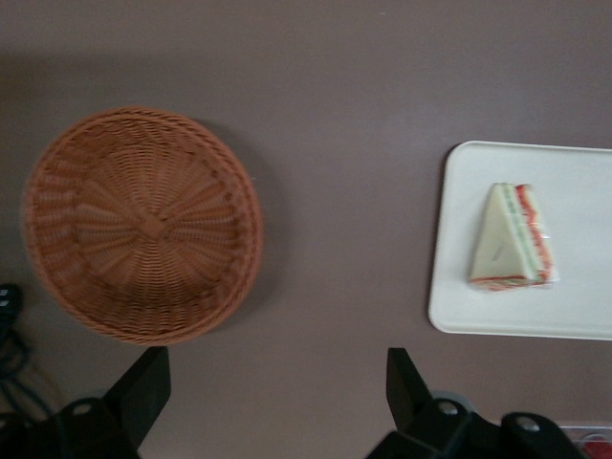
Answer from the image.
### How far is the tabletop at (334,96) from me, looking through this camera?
~0.474 metres

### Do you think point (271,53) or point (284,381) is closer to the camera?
point (271,53)

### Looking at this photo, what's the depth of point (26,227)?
~0.446 metres

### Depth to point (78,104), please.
~0.473 metres

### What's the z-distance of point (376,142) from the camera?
~0.484 metres

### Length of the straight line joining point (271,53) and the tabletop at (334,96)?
~0.095 metres

